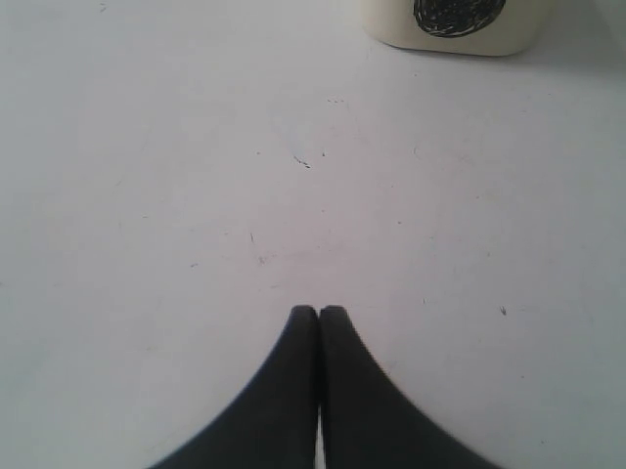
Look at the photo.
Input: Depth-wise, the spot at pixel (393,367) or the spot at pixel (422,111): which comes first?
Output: the spot at pixel (393,367)
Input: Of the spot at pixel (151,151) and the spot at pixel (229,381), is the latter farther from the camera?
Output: no
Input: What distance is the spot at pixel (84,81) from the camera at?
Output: 35.6 cm
